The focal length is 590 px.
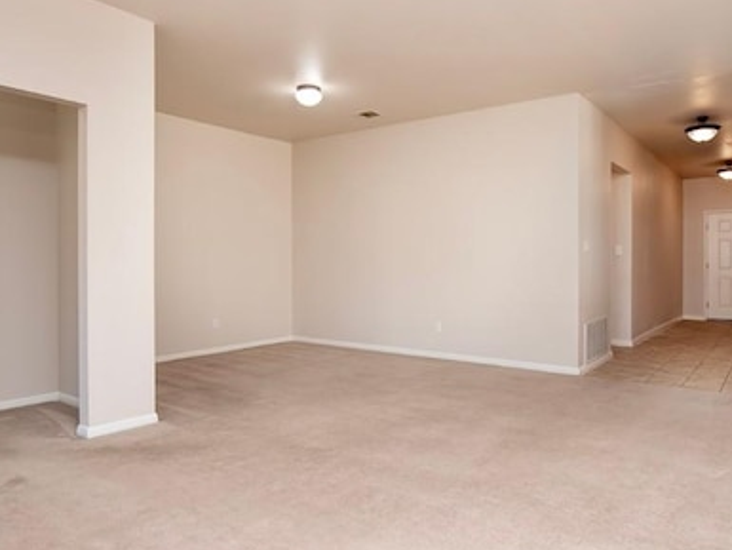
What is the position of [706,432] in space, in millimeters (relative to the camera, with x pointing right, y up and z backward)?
(2194, -1015, -3764)

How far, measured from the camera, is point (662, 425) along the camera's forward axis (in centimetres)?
394

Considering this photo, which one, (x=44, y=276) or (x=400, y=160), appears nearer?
(x=44, y=276)

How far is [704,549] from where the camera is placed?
227 centimetres

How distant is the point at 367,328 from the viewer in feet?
24.1

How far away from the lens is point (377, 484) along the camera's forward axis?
2.96 metres

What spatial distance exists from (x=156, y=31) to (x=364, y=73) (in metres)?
1.70

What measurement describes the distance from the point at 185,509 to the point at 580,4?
11.9 ft

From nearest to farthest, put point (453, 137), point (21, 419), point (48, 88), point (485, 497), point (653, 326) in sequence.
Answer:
point (485, 497), point (48, 88), point (21, 419), point (453, 137), point (653, 326)

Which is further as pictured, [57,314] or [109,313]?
[57,314]

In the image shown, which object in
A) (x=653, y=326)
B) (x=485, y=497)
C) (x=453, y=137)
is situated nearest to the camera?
(x=485, y=497)

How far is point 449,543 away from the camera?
2.34m

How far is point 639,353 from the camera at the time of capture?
691 centimetres

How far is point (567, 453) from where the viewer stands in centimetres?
339

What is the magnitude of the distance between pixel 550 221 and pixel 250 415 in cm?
345

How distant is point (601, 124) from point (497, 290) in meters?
2.10

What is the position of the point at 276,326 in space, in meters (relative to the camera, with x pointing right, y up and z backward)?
(-1.19, -0.68, -7.95)

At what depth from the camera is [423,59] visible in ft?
15.5

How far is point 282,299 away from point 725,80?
5.57 metres

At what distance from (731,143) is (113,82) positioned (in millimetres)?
7408

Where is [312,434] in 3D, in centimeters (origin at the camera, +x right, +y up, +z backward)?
(-34, -102, -380)

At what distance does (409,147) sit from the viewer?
691cm

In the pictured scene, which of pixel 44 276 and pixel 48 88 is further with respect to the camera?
pixel 44 276
